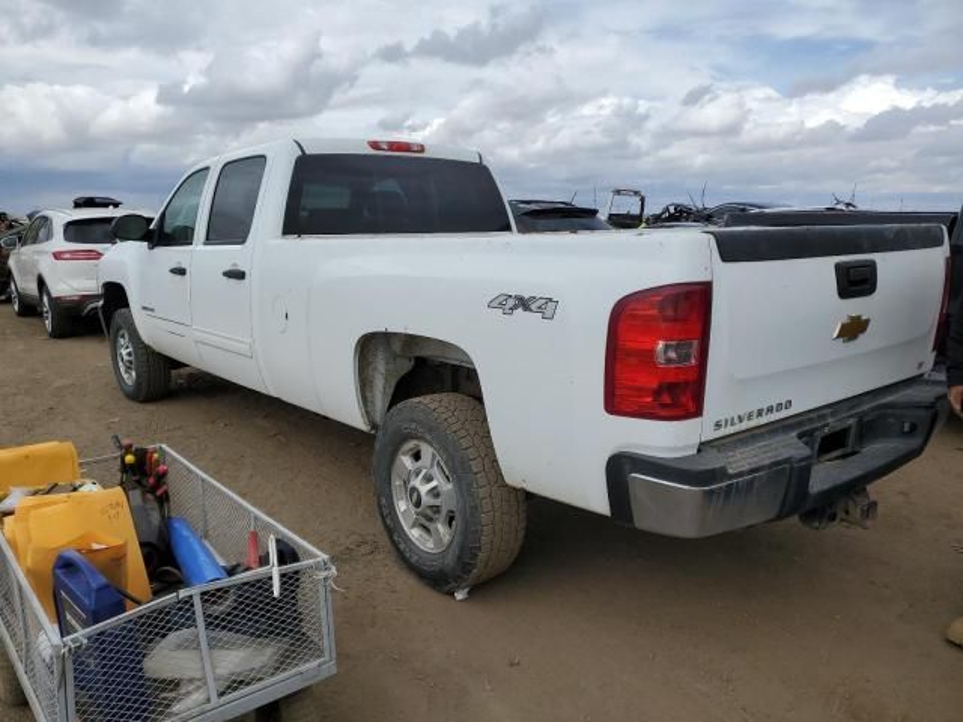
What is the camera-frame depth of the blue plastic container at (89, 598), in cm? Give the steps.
Edges: (69, 549), (68, 635)
Real size across the line of sight ≈ 23.5 cm
Apparent size = √((69 − 68)² + (635 − 549)²) = 86 px
Focal length ≈ 760 px
Depth = focal length × real size / apparent size = 760 × 23.5 / 86 = 207.7 cm
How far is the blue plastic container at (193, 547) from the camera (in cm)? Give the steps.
Edges: (177, 516), (203, 584)
Real size across the line of sight ≈ 25.1 cm
Apparent size = √((203 − 177)² + (584 − 516)²) = 73 px
Depth = focal length × real size / apparent size = 760 × 25.1 / 73 = 261.3 cm
